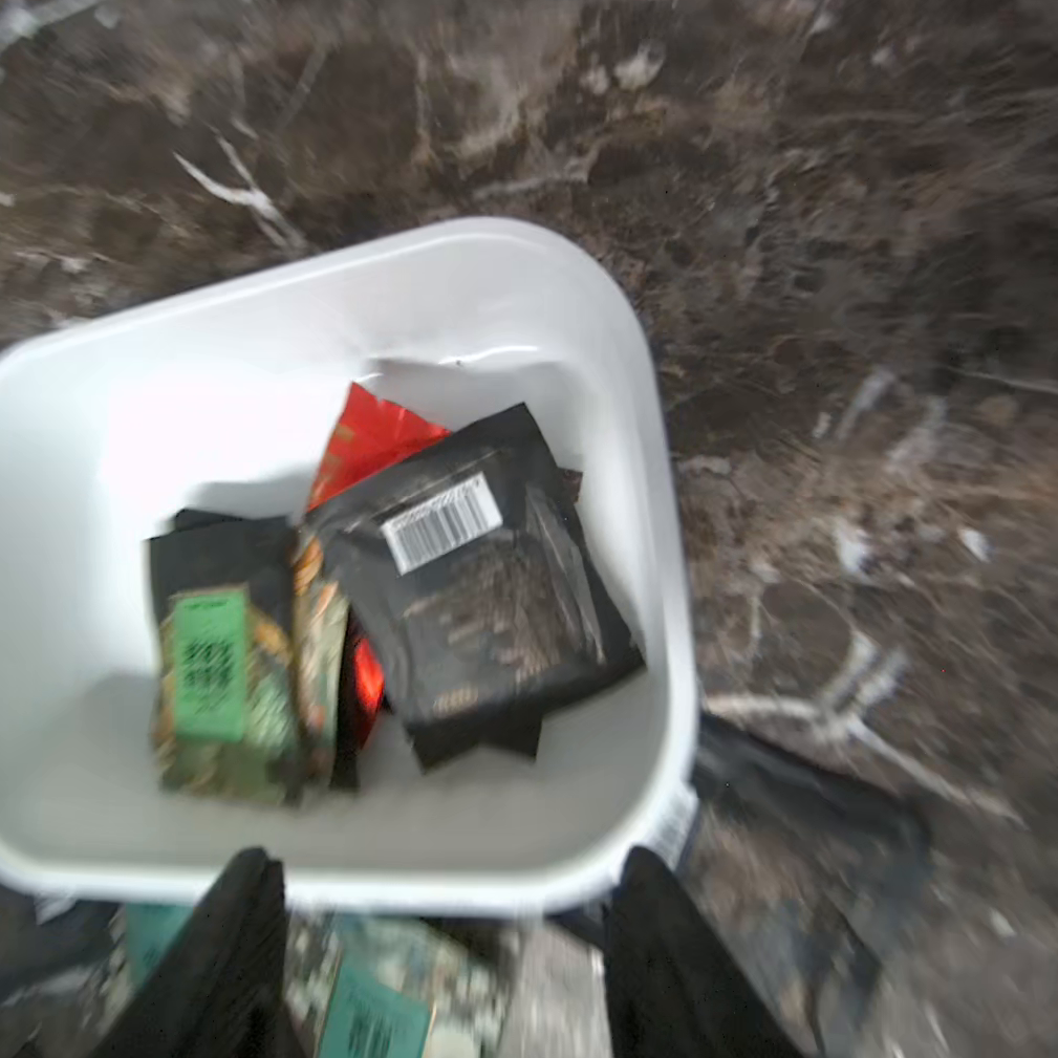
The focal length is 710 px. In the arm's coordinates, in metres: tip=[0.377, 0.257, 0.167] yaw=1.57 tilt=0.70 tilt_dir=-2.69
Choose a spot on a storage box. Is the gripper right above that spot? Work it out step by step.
Storage box: at (58, 533)
Spot straight below the gripper: (587, 711)
Error right in the picture ≈ -0.200 m
Error up in the picture ≈ 0.053 m
Picture right, in the arm's axes = (cos(yaw), sin(yaw)) = (cos(1.57), sin(1.57)) = (0.001, 1.000)
Picture up, in the arm's axes = (-sin(yaw), cos(yaw)) = (-1.000, 0.001)
Move = error right · picture right + error up · picture up = -0.200 · (0.001, 1.000) + 0.053 · (-1.000, 0.001) = (-0.053, -0.200) m
New position = tip + move = (0.377, 0.257) + (-0.053, -0.200) = (0.324, 0.057) m
Length of the move = √((-0.053)² + (-0.200)²) = 0.207 m
Lined up (within 0.02 m)? 0.207 ≥ 0.02, so no
